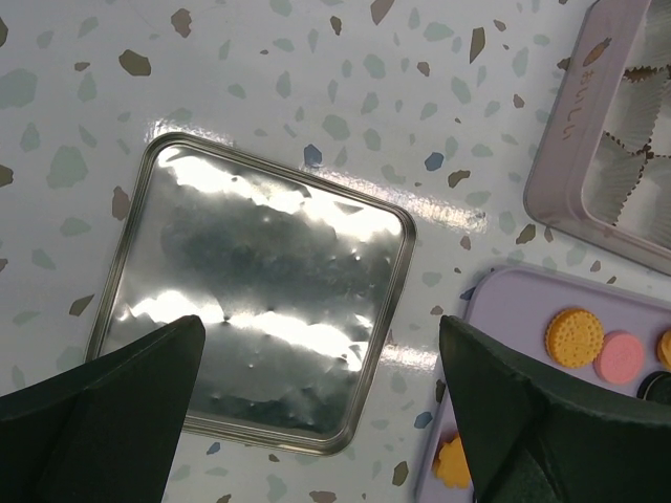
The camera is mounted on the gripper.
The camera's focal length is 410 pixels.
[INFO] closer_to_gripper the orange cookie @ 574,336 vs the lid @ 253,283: The lid.
